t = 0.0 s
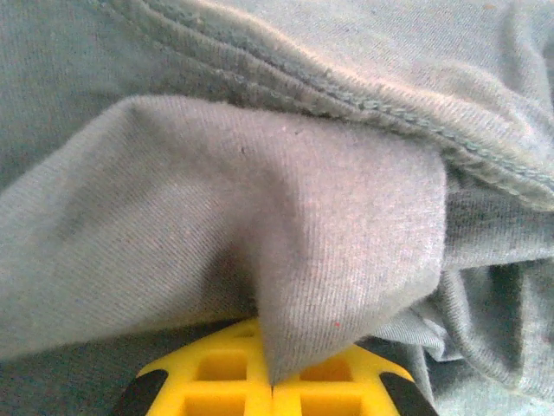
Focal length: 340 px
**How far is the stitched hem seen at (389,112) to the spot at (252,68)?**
2.9 cm

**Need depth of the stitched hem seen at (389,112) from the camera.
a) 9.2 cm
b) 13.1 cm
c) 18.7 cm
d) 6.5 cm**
d)

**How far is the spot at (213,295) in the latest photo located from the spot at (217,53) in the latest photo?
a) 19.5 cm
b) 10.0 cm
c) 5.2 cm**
c)

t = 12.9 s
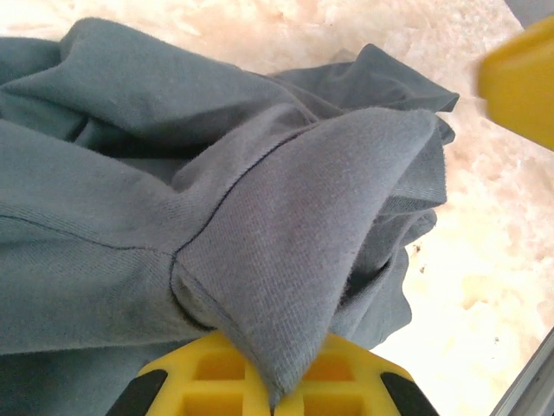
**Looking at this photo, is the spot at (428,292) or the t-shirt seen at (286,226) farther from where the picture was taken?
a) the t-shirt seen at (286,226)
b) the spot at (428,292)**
b)

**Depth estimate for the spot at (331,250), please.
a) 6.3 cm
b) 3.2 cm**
a)

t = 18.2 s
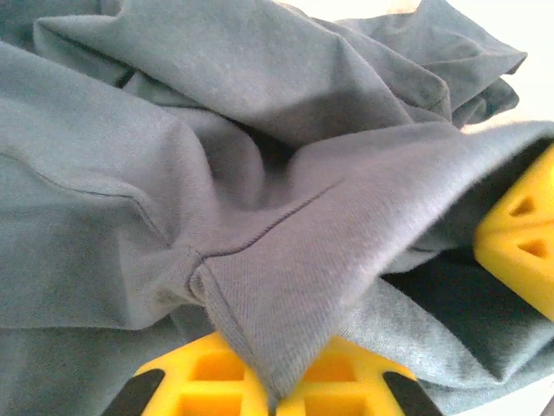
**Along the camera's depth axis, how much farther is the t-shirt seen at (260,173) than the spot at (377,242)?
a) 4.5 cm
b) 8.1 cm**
b)

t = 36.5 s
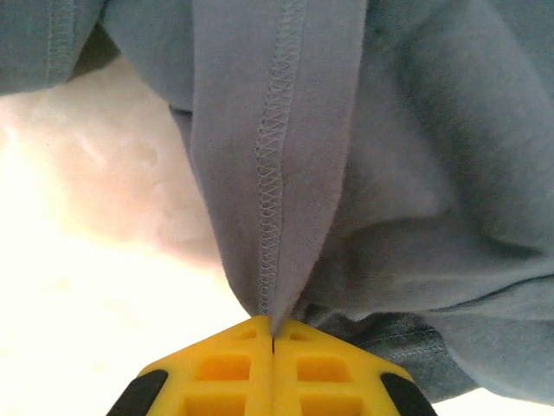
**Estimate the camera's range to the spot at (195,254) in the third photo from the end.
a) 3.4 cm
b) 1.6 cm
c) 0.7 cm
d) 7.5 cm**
d)

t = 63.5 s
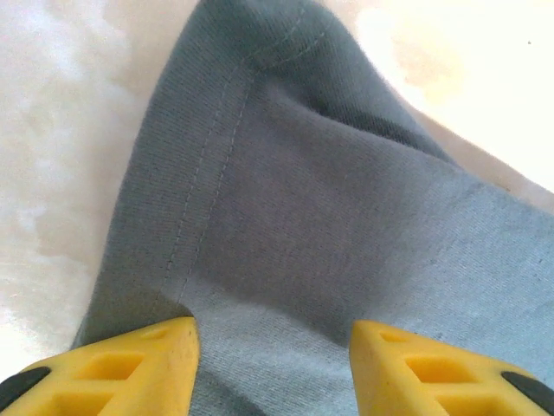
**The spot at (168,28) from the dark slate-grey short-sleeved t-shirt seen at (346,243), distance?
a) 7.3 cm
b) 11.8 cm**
a)

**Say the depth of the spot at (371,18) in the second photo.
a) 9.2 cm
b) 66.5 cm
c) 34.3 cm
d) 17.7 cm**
c)

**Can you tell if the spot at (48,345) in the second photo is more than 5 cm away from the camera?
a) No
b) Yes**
b)

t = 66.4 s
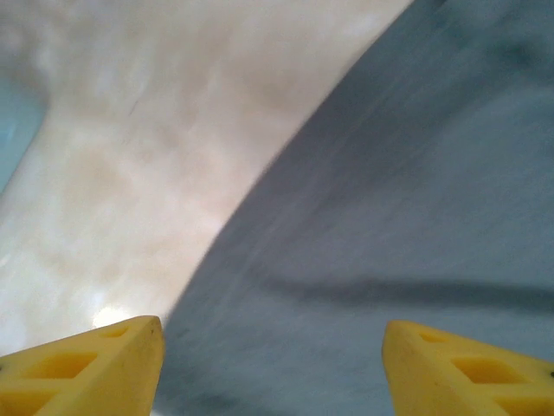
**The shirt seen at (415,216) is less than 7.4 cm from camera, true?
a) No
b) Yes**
a)

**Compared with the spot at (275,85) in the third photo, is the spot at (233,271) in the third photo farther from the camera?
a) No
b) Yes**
a)

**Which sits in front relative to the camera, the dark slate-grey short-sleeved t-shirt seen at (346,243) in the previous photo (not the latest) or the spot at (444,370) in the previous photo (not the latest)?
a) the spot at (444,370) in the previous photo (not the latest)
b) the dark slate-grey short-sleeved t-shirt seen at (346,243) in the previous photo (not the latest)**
a)

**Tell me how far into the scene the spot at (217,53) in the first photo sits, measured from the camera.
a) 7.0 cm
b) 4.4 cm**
a)

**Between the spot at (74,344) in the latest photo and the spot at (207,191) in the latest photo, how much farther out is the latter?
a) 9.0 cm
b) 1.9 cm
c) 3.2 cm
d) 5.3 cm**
a)

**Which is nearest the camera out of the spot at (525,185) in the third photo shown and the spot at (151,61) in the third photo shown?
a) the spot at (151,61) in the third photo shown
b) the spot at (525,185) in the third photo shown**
b)

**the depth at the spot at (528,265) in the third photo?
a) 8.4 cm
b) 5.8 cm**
a)

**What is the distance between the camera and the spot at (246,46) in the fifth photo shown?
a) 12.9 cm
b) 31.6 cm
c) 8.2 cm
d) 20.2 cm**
c)

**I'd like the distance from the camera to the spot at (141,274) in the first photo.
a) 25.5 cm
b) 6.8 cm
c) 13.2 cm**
b)

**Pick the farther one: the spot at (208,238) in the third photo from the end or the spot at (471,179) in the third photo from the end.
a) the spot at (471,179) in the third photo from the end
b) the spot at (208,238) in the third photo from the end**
b)

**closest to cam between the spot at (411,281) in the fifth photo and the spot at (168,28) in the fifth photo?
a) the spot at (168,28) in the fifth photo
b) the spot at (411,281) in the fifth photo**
a)

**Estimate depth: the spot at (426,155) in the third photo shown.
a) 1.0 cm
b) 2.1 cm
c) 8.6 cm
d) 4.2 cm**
c)

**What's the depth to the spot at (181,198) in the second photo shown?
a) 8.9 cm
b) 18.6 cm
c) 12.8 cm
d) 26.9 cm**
a)

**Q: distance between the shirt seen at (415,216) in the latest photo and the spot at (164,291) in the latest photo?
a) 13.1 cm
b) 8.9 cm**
a)

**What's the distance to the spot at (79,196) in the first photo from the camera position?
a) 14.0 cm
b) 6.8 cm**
b)

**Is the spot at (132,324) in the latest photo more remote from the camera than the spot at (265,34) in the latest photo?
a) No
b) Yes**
a)

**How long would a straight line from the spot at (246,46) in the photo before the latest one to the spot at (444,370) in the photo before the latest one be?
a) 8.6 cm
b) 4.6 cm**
a)

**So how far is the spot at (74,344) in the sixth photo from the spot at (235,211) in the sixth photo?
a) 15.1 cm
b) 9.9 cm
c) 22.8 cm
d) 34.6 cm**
b)

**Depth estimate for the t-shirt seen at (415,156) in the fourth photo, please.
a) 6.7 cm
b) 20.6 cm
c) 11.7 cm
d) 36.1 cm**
c)

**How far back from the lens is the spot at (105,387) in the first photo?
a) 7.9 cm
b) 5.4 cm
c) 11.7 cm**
a)

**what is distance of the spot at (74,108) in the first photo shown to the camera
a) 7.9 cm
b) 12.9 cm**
a)

